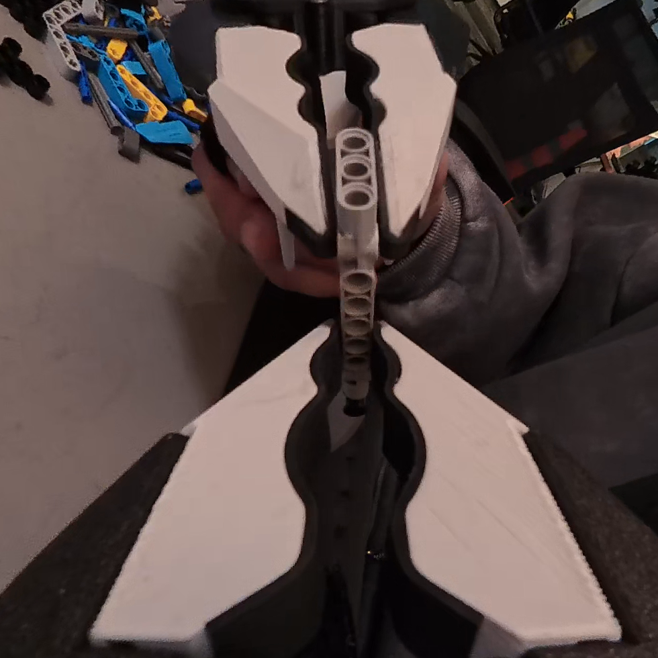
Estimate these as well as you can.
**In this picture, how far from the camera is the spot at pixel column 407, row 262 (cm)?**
Close to 29.7 cm.

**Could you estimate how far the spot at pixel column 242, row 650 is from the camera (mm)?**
It's 64 mm away.

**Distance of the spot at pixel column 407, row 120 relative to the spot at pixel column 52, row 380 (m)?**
About 0.166 m.

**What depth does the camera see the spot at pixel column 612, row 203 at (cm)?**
The spot at pixel column 612, row 203 sits about 39.1 cm away.

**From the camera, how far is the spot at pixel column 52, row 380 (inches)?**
Approximately 8.6 in.

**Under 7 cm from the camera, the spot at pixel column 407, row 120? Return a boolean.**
False

